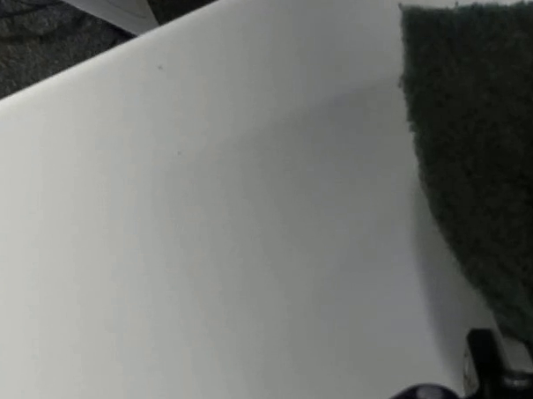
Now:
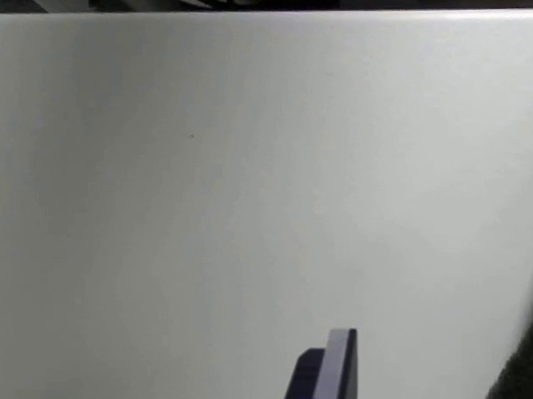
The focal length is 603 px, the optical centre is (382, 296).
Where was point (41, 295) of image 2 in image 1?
[345, 340]
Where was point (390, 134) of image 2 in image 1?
out of view
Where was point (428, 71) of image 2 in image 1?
out of view
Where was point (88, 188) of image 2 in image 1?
[356, 195]
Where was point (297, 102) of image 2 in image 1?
out of view
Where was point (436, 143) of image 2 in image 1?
out of view
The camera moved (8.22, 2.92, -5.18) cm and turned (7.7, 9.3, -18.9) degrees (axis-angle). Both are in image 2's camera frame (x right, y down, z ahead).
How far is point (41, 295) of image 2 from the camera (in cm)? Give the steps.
Same point in image 1: (345, 340)
Lens distortion: small
With the camera's turn undone = (345, 340) rotated by (-7.7, -9.3, 18.9) degrees = (218, 392)
Shift in x = 218 − 41 = 177 px
Pixels from centre = 218 − 382 = -164 px
Depth = (focal length × move right − pixels from centre × move ahead) ÷ shift = (603 × 8.22 − (-164) × (-5.18)) ÷ 177 = (4956.66 − 849.52) ÷ 177 = 4107.14 ÷ 177 = 23.2 cm
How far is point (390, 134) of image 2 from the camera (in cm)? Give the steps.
Same point in image 1: out of view, so can't triangulate
Estimated depth ≈ 22.5 cm
